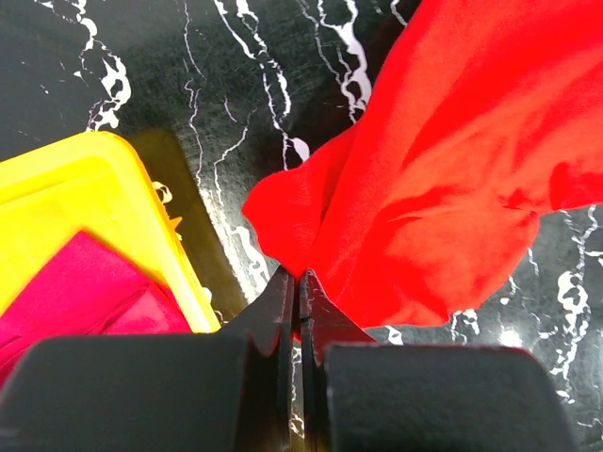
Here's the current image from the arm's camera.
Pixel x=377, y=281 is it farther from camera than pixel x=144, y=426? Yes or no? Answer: Yes
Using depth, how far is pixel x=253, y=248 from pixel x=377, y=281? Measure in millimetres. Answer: Approximately 91 mm.
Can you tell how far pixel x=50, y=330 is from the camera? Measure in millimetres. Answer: I'd say 253 mm.
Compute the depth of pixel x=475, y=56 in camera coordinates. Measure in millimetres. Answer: 218 mm or so.
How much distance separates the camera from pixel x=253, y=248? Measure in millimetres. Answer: Looks like 267 mm.
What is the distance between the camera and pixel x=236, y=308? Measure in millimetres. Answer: Maybe 277 mm.
